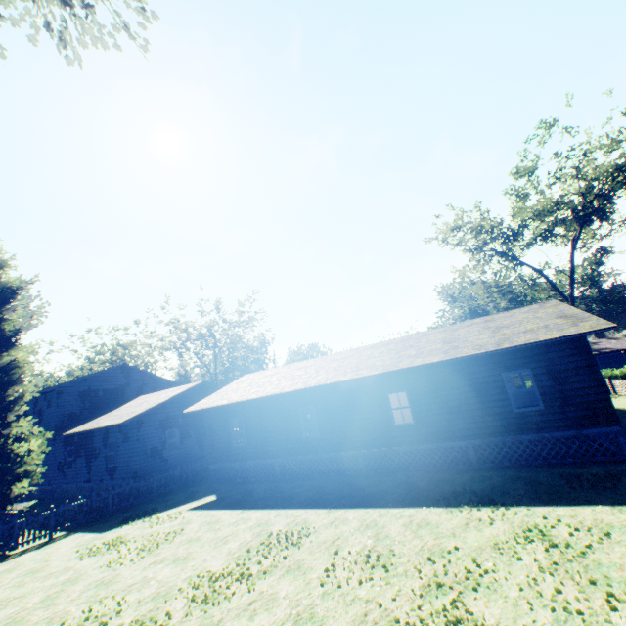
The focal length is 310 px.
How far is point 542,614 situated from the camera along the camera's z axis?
193 inches

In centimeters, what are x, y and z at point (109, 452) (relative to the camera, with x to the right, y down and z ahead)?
(-1345, 919, 2064)

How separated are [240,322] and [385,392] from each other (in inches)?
1412

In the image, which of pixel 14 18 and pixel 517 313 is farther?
pixel 517 313

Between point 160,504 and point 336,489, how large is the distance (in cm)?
975

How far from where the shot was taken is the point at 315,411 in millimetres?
16781

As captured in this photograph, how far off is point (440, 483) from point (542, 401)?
16.9ft

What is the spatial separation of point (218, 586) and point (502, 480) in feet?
31.5

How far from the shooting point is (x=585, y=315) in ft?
41.4

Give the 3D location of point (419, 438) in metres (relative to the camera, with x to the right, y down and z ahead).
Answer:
(4.81, 5.69, 14.17)

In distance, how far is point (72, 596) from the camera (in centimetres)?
816

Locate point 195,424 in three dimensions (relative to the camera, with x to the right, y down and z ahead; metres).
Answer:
(-8.84, 8.32, 23.47)

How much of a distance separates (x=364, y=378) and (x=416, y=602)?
917 cm

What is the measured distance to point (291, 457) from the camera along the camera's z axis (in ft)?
55.4

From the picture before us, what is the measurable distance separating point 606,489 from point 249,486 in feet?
48.4

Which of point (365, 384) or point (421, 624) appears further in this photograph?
point (365, 384)

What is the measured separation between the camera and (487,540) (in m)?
7.31

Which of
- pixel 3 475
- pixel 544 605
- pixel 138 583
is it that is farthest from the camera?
pixel 3 475

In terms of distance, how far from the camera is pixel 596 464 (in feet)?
36.1

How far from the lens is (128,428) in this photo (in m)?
20.0

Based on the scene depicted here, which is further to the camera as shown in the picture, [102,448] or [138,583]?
[102,448]

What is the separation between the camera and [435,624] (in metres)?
5.06

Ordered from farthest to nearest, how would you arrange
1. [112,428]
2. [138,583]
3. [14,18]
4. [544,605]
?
[112,428] > [14,18] > [138,583] > [544,605]
